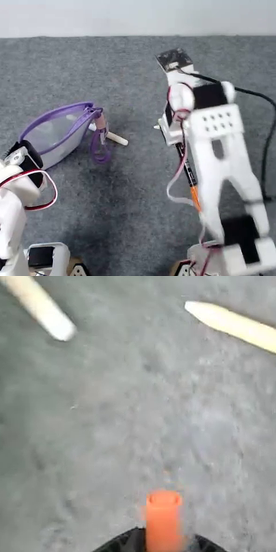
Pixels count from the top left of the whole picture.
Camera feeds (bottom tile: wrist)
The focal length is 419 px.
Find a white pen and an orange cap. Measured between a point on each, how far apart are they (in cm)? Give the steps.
White pen: pixel (25, 291), depth ≈ 21.5 cm
Orange cap: pixel (164, 522), depth ≈ 12.0 cm
Offset in the image plane ≈ 13.2 cm
Depth offset = 21.5 − 12.0 = 9.5 cm
Total distance = √(offset in the image plane² + depth offset²) = √(13.2² + 9.5²) = 16.3 cm
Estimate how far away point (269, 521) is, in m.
0.25
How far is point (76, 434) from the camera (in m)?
0.24
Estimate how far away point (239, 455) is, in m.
0.24
